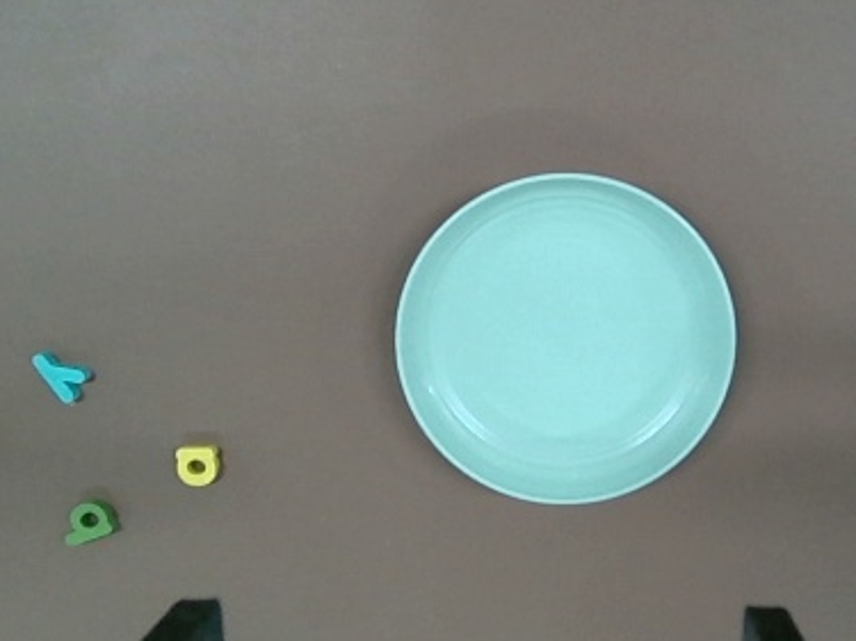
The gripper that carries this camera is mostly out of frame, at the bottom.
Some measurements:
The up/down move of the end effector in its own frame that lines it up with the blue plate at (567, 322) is 0.6 cm up.
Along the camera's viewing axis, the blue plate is 53.4 cm out.
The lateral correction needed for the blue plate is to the right.
